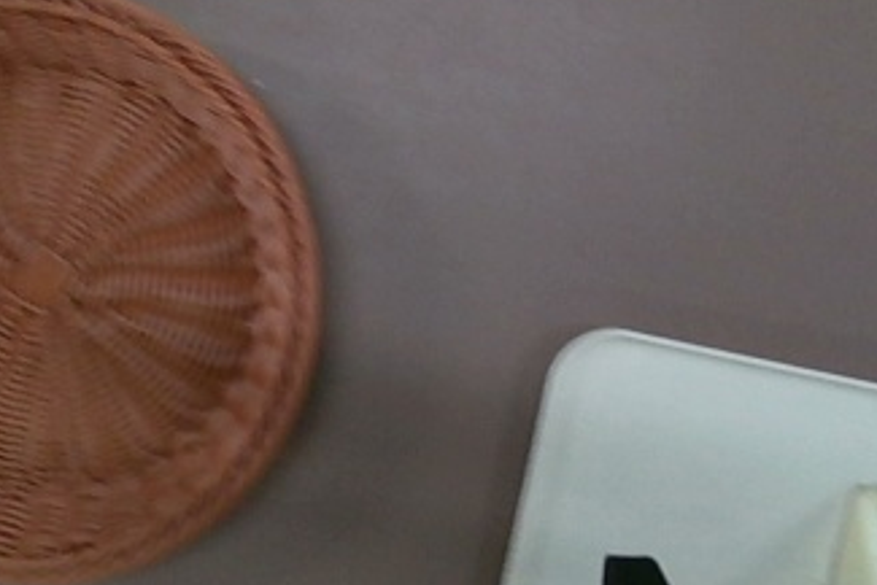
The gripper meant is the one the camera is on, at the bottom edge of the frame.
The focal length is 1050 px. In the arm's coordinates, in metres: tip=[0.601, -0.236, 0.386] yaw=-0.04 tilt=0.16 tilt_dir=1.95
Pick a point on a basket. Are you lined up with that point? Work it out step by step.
Basket: pixel (28, 243)
Going straight down, the gripper lands at: (402, 319)
Error right in the picture ≈ -0.194 m
Error up in the picture ≈ 0.041 m
Picture right, in the arm's axes = (cos(yaw), sin(yaw)) = (cos(-0.04), sin(-0.04)) = (0.999, -0.040)
Picture up, in the arm's axes = (-sin(yaw), cos(yaw)) = (0.040, 0.999)
Move = error right × picture right + error up × picture up = -0.194 × (0.999, -0.040) + 0.041 × (0.040, 0.999) = (-0.192, 0.049) m
New position = tip + move = (0.601, -0.236) + (-0.192, 0.049) = (0.409, -0.187) m
Length of the move = √((-0.192)² + 0.049²) = 0.198 m
Lined up (within 0.02 m)? 0.198 ≥ 0.02, so no
